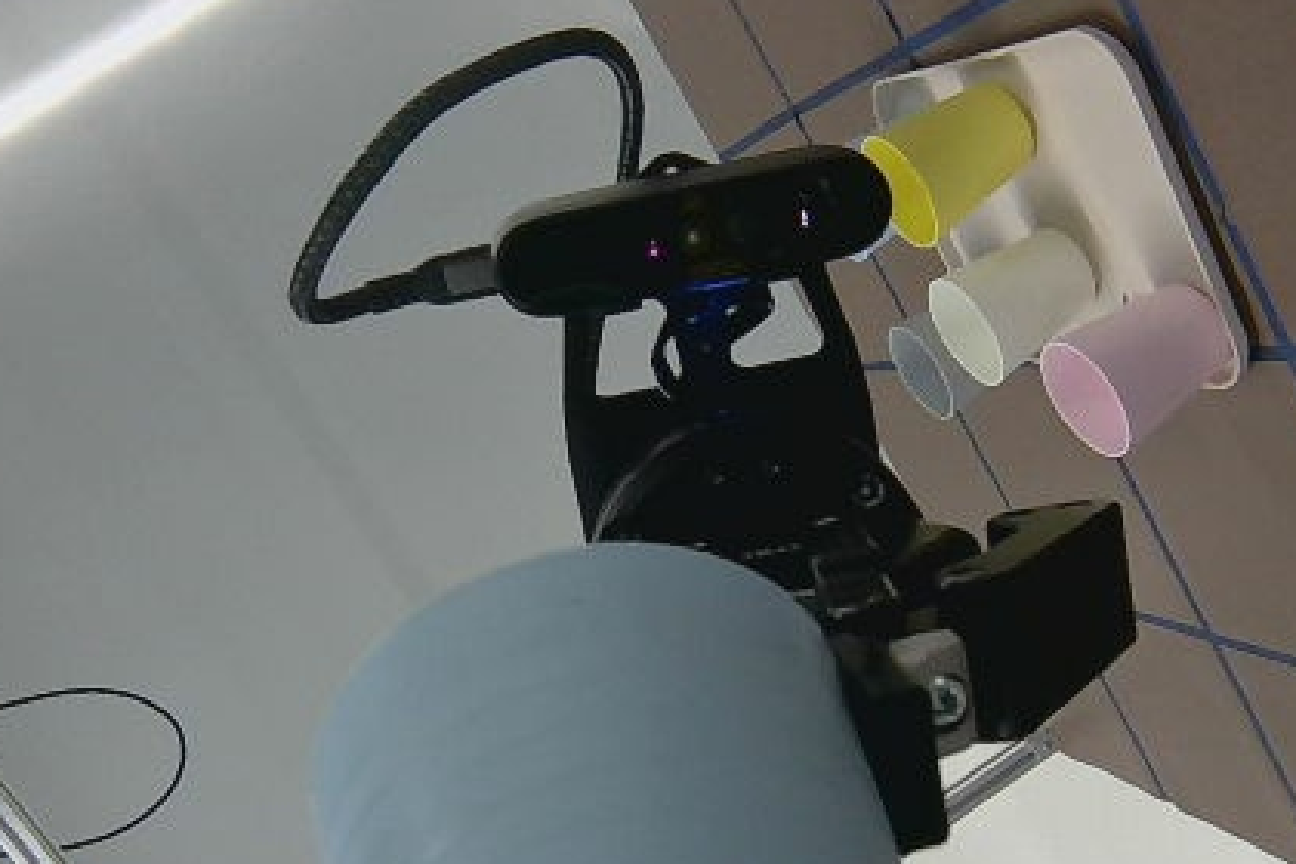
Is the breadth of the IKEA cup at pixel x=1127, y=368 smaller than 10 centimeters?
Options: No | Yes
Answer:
Yes
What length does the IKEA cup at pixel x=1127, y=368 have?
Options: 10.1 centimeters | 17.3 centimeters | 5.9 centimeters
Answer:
10.1 centimeters
